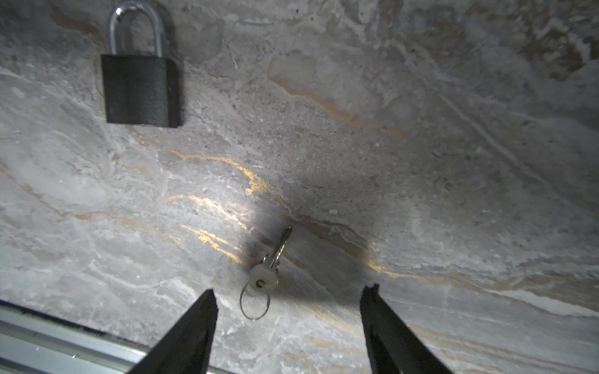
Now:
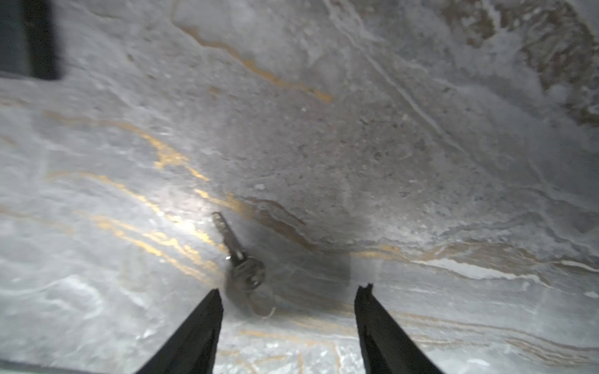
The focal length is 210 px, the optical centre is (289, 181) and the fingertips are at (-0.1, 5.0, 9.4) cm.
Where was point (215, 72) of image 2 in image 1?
[300, 115]
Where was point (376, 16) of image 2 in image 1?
[451, 59]
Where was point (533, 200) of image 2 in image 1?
out of view
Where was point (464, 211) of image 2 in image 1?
[545, 243]
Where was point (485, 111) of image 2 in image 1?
[571, 142]
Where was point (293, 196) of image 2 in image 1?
[363, 221]
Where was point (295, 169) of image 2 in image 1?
[367, 197]
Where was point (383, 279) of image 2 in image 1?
[451, 305]
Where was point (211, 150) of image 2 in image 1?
[293, 180]
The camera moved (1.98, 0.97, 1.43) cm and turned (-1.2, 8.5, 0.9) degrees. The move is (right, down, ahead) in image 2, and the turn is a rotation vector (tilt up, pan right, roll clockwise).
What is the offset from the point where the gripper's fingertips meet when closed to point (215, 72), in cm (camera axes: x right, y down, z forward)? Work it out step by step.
Same point in image 1: (300, 115)
Lens distortion: small
Corrected for the turn = (300, 115) rotated by (1.2, -8.5, -0.9) degrees = (268, 110)
Parallax in x = 268 − 215 = 53 px
Pixels from centre = 268 − 289 = -21 px
Depth = (focal length × move right − pixels from centre × move ahead) / parallax = (210 × 1.98 − (-21) × 1.43) / 53 = (415.8 − (-30.03)) / 53 = 445.83 / 53 = 8.4 cm
Right of the camera ≈ -2.9 cm
Down from the camera ≈ -4.1 cm
Offset = (right, down, depth) − fingertips = (-2.9, -4.1, 8.4) − (-0.1, 5.0, 9.4) = (-2.8, -9.1, -1.0) cm
Between the fingers? no
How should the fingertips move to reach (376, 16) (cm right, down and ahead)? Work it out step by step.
Same point in image 1: (451, 59)
Lens distortion: small
Corrected for the turn = (451, 59) rotated by (1.2, -8.5, -0.9) degrees = (406, 63)
Parallax in y = 63 − 16 = 47 px
Pixels from centre = 63 − 181 = -118 px
Depth = (focal length × move down − pixels from centre × move ahead) / parallax = (210 × 0.97 − (-118) × 1.43) / 47 = (203.7 − (-168.74)) / 47 = 372.44 / 47 = 7.9 cm
Right of the camera ≈ 3.3 cm
Down from the camera ≈ -5.9 cm
Offset = (right, down, depth) − fingertips = (3.3, -5.9, 7.9) − (-0.1, 5.0, 9.4) = (3.4, -10.9, -1.5) cm
Between the fingers? no
